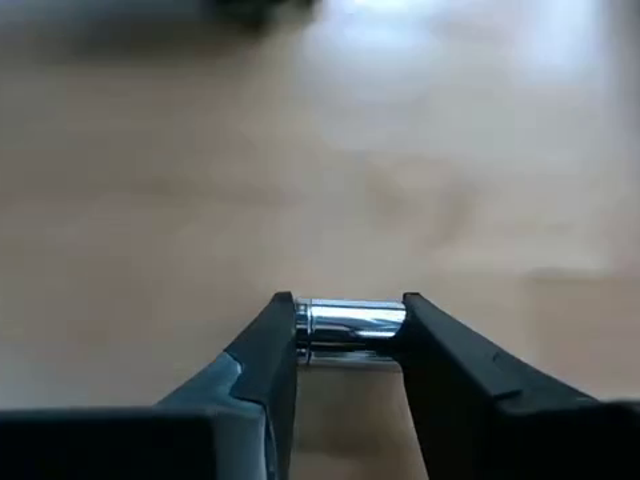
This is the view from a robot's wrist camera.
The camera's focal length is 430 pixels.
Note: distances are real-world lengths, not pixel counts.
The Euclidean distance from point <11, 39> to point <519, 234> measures 16 cm.
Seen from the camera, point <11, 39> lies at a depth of 12 cm.
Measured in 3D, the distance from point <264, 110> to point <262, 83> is 1 cm.
